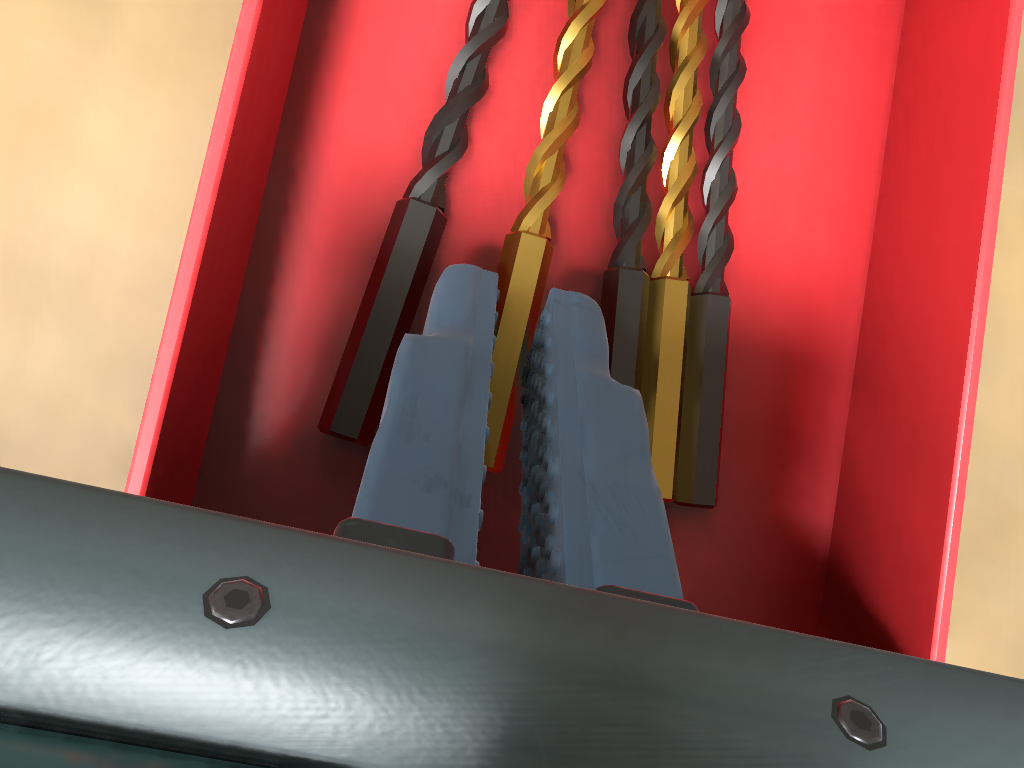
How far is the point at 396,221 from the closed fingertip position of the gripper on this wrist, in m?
0.03

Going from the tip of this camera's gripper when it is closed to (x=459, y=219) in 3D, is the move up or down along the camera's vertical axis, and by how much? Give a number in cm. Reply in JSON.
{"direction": "up", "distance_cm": 2.3}

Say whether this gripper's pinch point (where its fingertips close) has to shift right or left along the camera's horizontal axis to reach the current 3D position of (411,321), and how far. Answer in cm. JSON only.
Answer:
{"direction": "left", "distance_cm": 2.0}

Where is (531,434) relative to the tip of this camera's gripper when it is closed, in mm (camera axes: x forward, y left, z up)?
(-24, -3, -20)

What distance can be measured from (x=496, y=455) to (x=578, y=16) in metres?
0.09

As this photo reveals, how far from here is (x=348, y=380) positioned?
15.0 centimetres

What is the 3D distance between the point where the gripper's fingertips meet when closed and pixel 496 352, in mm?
7

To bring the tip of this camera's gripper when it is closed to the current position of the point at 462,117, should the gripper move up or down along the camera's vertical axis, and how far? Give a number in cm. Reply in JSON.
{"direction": "up", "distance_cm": 4.3}

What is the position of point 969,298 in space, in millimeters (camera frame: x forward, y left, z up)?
(147, -86, 16)

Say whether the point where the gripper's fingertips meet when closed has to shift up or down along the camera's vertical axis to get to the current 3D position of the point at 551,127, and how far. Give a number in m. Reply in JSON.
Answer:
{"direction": "up", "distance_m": 0.040}

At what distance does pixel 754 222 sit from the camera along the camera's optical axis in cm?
17.8

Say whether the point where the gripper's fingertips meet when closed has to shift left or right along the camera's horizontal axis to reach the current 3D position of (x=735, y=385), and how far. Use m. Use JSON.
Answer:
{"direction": "right", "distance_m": 0.050}

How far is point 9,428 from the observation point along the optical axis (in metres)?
0.15

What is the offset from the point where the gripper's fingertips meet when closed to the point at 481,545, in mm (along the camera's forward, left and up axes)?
(9, 6, -45)

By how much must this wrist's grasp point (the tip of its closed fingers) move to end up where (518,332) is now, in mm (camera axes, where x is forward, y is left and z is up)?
(-2, -1, -2)

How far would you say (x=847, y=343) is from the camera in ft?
0.59

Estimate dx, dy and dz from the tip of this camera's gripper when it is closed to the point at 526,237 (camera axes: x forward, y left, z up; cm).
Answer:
(0.0, -0.3, 1.7)

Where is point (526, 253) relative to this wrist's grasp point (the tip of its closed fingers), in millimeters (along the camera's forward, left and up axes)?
(0, -3, 13)
